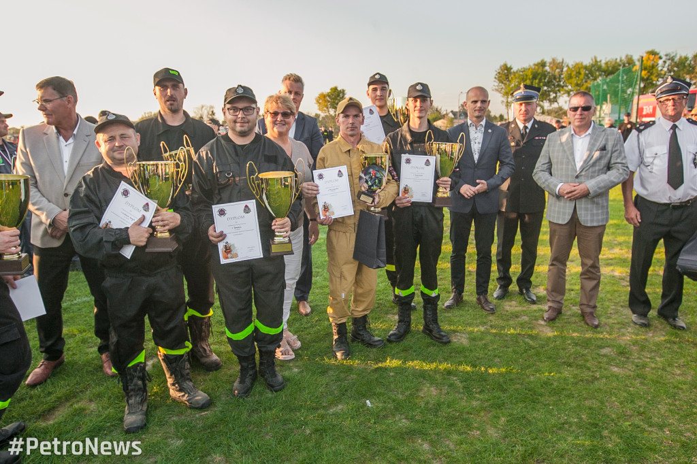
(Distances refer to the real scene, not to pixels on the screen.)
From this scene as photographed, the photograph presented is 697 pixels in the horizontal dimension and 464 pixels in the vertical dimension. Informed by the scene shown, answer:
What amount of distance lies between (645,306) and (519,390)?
2605mm

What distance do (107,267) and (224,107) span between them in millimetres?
1575

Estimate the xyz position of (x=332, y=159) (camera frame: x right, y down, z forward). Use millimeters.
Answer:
(-159, -722, 4086)

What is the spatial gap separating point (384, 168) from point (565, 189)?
7.69 ft

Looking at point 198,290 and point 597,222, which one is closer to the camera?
point 198,290

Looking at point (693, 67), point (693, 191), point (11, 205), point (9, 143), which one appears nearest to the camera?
point (11, 205)

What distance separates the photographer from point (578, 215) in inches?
193

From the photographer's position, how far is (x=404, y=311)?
15.5 ft

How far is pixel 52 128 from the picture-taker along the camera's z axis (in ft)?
12.4

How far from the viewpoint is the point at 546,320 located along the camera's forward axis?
5082 millimetres

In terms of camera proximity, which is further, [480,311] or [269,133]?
[480,311]

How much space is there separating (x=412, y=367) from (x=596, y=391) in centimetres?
160

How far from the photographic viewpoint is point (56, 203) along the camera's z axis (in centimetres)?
371

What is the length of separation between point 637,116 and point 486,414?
80.3 feet

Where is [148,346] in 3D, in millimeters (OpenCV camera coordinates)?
(-2271, 1304, 4664)

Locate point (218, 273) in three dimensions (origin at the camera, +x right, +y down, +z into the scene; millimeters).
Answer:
(-1110, 358, 3512)

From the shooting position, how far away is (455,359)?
4.17 metres

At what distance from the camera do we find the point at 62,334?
4.40m

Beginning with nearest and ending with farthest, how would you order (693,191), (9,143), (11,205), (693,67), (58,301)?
(11,205) < (58,301) < (693,191) < (9,143) < (693,67)

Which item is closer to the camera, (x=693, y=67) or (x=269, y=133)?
(x=269, y=133)

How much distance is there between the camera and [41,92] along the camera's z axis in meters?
3.59

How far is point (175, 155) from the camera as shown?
3.40 meters

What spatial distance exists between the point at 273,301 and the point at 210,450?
1.21 metres
